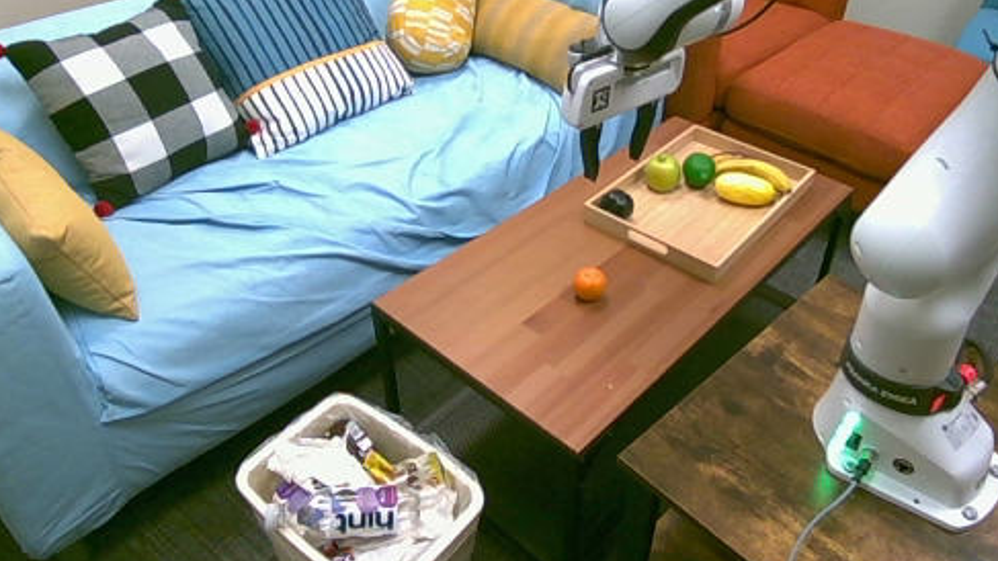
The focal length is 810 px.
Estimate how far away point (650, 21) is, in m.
0.842
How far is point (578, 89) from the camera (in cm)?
99.5
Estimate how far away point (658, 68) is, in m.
1.081
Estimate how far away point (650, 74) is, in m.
1.073
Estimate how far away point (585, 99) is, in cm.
100.1
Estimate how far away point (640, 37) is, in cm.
85.6
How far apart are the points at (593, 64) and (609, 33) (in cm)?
12.3
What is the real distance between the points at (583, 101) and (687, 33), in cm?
17.4
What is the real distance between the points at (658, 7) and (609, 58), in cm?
18.3
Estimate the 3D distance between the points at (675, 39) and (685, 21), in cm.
3.2
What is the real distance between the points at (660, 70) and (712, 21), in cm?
19.0
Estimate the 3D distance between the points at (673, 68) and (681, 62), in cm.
1.3
